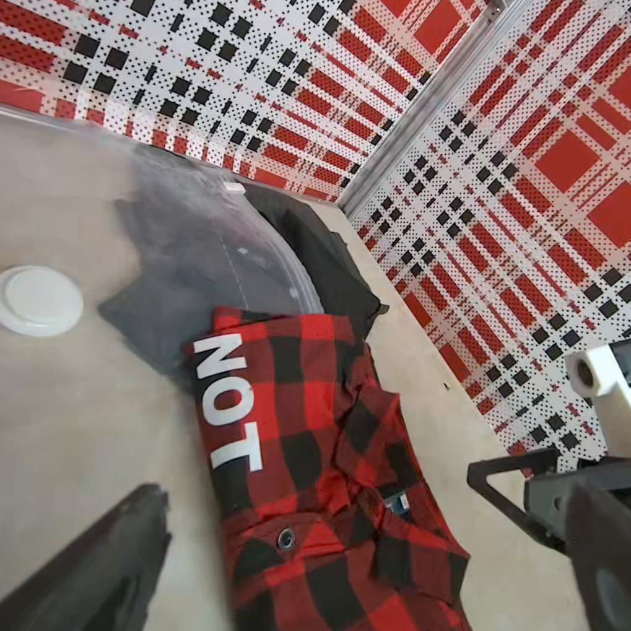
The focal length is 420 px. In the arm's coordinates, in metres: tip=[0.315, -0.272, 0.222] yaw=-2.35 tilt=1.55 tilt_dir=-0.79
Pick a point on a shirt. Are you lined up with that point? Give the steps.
Shirt: pixel (342, 570)
Going straight down, the gripper lands: below the picture
Gap right in the picture ~ 0.132 m
Gap up in the picture ~ 0.107 m
Picture right, in the arm's axes = (cos(yaw), sin(yaw)) = (cos(-2.35), sin(-2.35)) = (-0.703, -0.711)
Picture up, in the arm's axes = (-sin(yaw), cos(yaw)) = (0.711, -0.703)
Move = gap right * picture right + gap up * picture up = 0.132 * (-0.703, -0.711) + 0.107 * (0.711, -0.703) = (-0.017, -0.169) m
Target = tip + move = (0.315, -0.272) + (-0.017, -0.169) = (0.298, -0.441) m
Distance to move = sqrt((-0.017)**2 + (-0.169)**2) = 0.170 m
Lined up (within 0.02 m)? 0.170 >= 0.02, so no
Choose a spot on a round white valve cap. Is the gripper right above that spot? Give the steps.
Round white valve cap: pixel (36, 301)
Going straight down, the gripper lands: below the picture
Gap right in the picture ~ -0.138 m
Gap up in the picture ~ 0.192 m
Picture right, in the arm's axes = (cos(yaw), sin(yaw)) = (cos(-2.35), sin(-2.35)) = (-0.703, -0.711)
Picture up, in the arm's axes = (-sin(yaw), cos(yaw)) = (0.711, -0.703)
Move = gap right * picture right + gap up * picture up = -0.138 * (-0.703, -0.711) + 0.192 * (0.711, -0.703) = (0.234, -0.037) m
Target = tip + move = (0.315, -0.272) + (0.234, -0.037) = (0.549, -0.309) m
Distance to move = sqrt(0.234**2 + (-0.037)**2) = 0.237 m
Lined up (within 0.02 m)? 0.237 >= 0.02, so no
